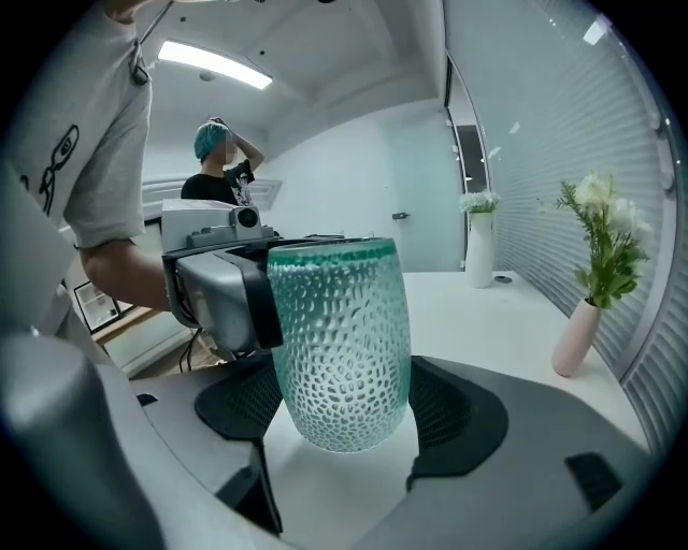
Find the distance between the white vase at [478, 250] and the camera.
Around 42 cm.
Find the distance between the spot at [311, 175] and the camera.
Around 232 cm.
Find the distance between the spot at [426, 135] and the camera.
Around 147 cm.
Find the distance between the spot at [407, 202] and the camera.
Around 188 cm.
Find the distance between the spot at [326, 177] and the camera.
Around 223 cm.
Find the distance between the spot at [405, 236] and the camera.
Around 206 cm.
